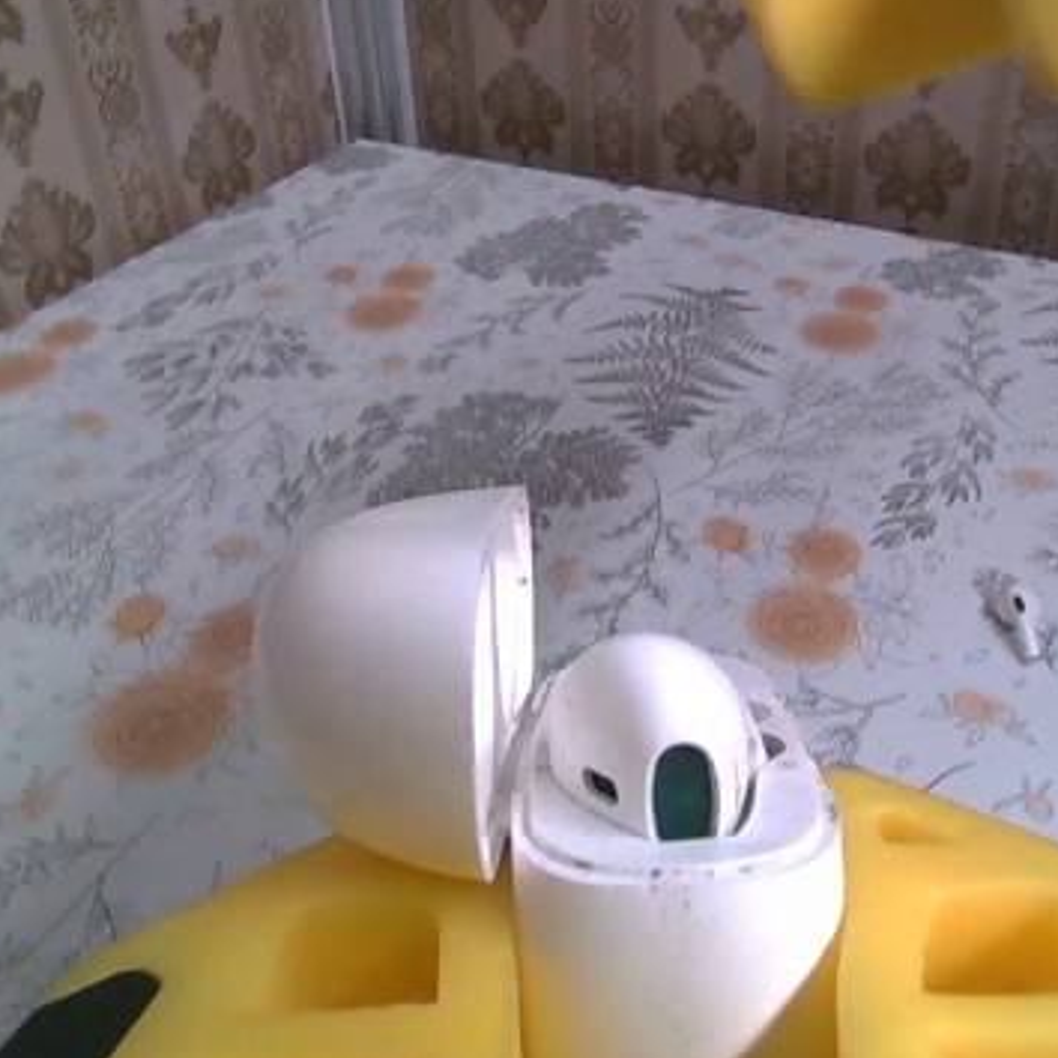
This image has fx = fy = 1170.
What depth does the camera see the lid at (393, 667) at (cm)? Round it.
6cm

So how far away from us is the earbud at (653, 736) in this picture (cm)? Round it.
7cm

